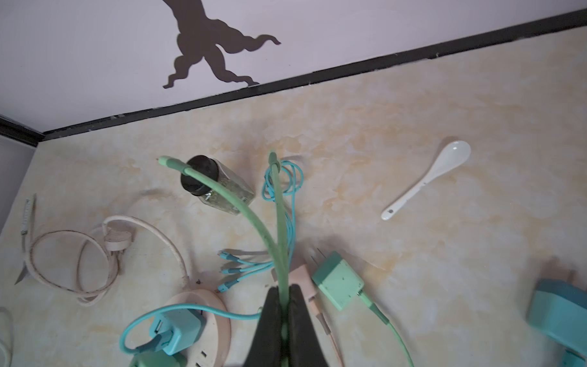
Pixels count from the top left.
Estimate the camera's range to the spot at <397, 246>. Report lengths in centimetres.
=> 26.5 cm
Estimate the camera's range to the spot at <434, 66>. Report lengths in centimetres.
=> 31.8 cm
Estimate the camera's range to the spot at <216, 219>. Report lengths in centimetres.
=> 33.6 cm
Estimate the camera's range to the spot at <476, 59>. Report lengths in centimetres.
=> 30.6 cm
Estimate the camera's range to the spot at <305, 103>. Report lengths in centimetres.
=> 35.5 cm
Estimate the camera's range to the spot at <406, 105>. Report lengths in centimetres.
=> 31.2 cm
